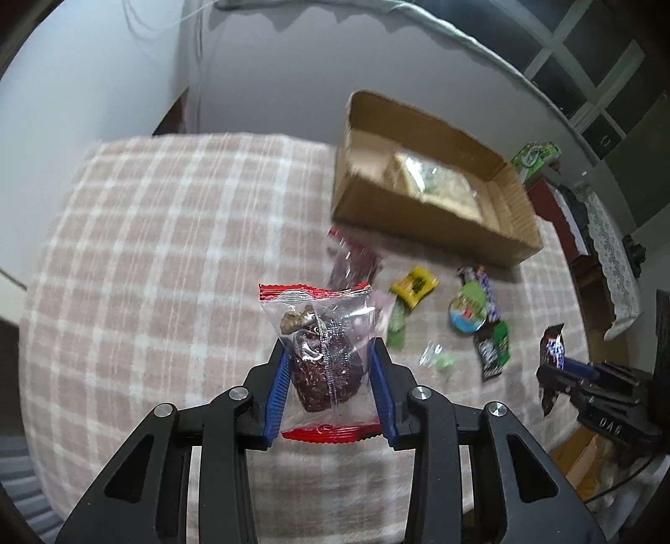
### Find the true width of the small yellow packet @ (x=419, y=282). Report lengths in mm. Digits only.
25

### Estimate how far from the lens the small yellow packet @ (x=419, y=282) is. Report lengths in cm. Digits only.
22.7

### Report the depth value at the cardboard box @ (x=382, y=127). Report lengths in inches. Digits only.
11.5

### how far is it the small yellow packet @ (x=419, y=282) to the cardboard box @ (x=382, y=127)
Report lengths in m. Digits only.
0.211

